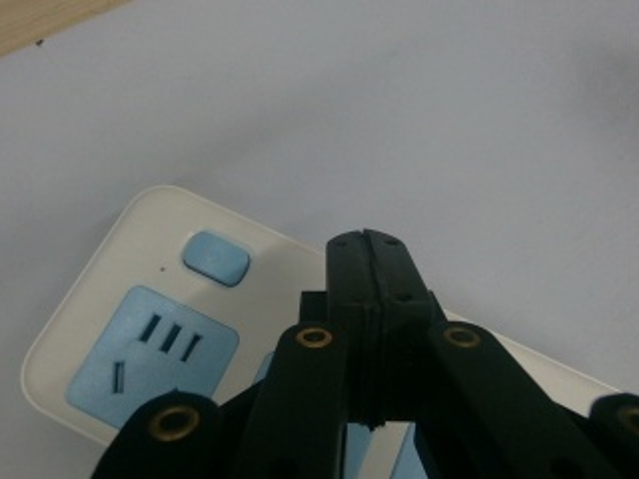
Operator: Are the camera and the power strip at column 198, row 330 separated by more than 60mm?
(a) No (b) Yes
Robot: (b) Yes
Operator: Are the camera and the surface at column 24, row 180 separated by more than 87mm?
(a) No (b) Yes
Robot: (b) Yes
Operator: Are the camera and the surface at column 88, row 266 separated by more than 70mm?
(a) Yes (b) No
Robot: (a) Yes
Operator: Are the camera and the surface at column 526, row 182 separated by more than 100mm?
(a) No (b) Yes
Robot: (b) Yes
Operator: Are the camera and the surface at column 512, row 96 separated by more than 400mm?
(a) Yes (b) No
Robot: (b) No
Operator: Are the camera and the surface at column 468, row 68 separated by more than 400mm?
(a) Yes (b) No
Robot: (b) No
